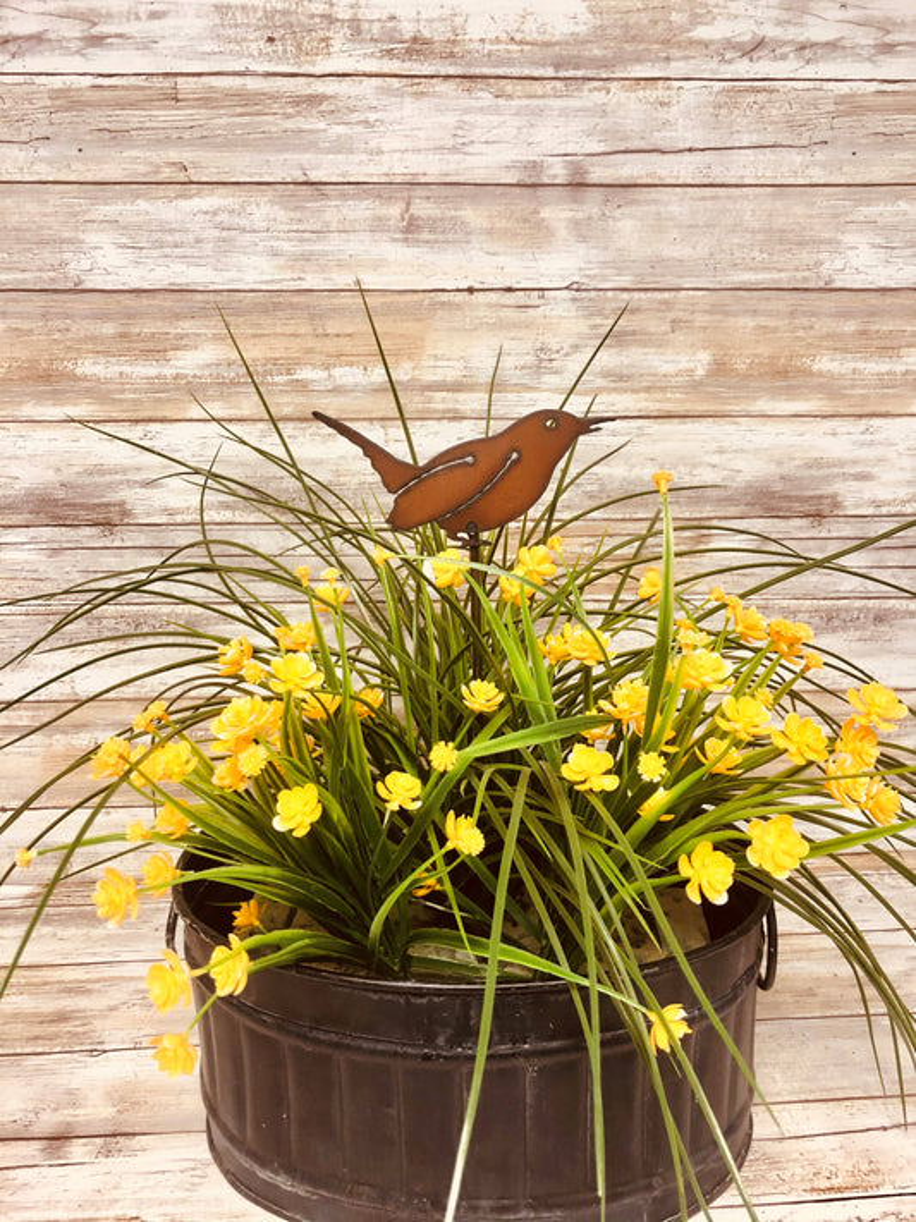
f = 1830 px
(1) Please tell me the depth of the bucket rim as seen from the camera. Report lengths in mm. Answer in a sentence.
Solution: It's 818 mm away.
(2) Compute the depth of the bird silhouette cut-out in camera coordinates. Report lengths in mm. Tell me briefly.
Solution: Approximately 893 mm.
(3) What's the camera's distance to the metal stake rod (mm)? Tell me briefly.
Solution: Looks like 934 mm.
